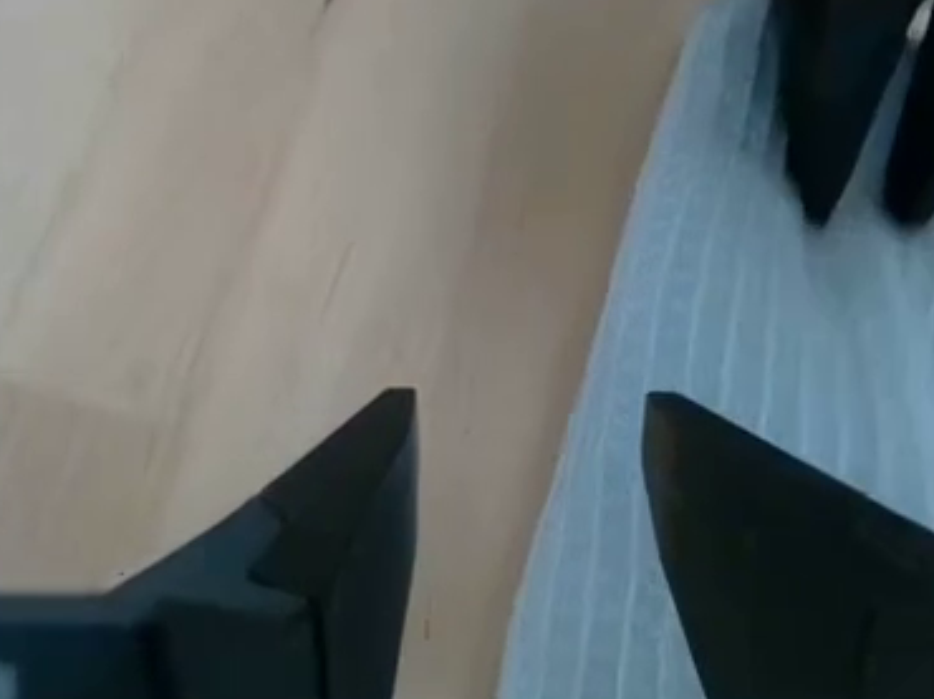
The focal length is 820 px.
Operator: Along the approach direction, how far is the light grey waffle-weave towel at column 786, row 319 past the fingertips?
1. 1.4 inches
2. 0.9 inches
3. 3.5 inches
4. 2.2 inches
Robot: 3.
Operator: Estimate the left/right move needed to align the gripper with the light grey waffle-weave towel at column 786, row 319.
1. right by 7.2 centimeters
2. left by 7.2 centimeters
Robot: 1.
